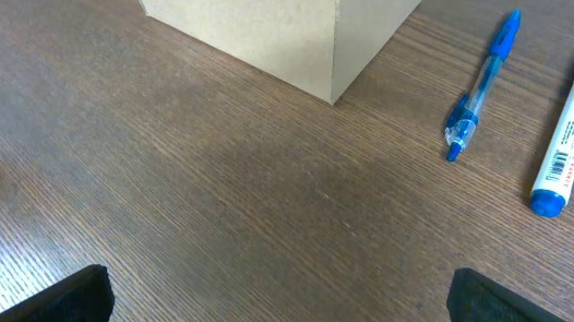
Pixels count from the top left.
remaining fingertip advance to the blue marker at column 552, row 187? Roughly is fine. Use a full sentence. Measured along the approach axis, the fingertips are short of the blue marker at column 552, row 187 by 84 mm.
remaining fingertip advance to the pen at column 463, row 120? Roughly is fine. Use a full sentence. Measured along the approach axis, the fingertips are short of the pen at column 463, row 120 by 131 mm.
To get my fingers lined up with the pen at column 463, row 120, which way and how far do I move sideways? Roughly is fine. Use a full sentence. Laterally, the pen at column 463, row 120 lies away from the gripper tips by 109 mm right.
Where's the blue marker at column 552, row 187 relative to the claw, left or right? Use a full sentence. With the gripper as reference, the blue marker at column 552, row 187 sits to the right.
